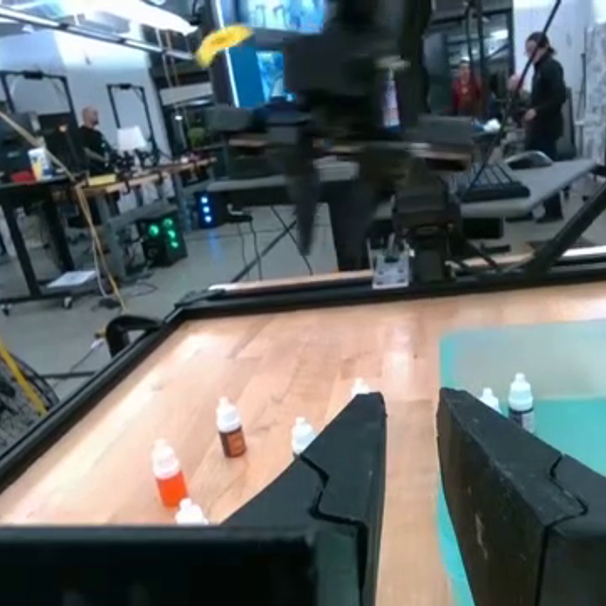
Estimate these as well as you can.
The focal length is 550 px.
- Suppose the white cap at (x=520, y=396) leans over sideways onto the orange bottle at (x=165, y=460). Which side of the white cap at (x=520, y=396) should be propped, right or left, camera's view?
- Left
- Suppose a robot must pull the orange bottle at (x=165, y=460), not push it, so it lines up with the image centre. Which side of the orange bottle at (x=165, y=460) should the gripper hold, right or left?
- Right
- Which image direction, right or left, takes a centred tool toward the white cap at (x=520, y=396)?
- Right
